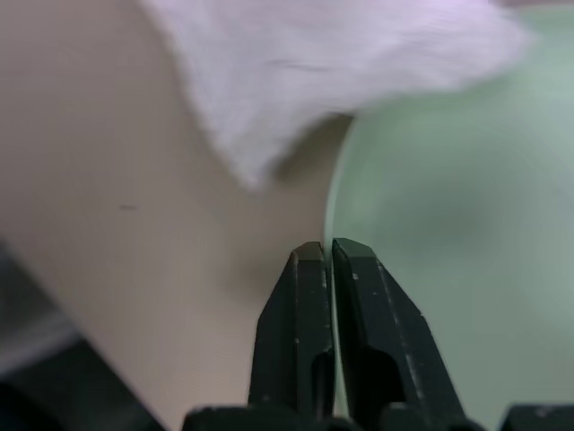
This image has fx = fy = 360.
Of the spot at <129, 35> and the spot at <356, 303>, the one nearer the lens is the spot at <356, 303>.
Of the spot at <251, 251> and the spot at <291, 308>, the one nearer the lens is the spot at <291, 308>.
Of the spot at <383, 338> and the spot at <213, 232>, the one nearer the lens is the spot at <383, 338>.
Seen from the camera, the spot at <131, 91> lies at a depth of 119 millimetres.
